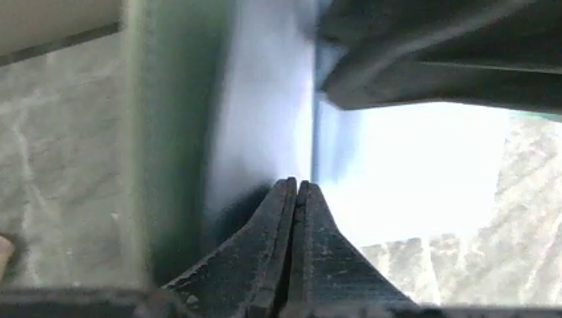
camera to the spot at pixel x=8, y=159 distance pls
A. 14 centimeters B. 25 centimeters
A
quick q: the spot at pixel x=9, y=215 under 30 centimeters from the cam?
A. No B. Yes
B
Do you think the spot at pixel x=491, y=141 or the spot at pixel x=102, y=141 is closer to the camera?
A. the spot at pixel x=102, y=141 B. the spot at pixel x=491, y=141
A
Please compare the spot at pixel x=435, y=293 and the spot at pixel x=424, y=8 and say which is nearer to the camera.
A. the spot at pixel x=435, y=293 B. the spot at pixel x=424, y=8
B
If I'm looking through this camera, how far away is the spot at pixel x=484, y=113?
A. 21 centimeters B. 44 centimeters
A
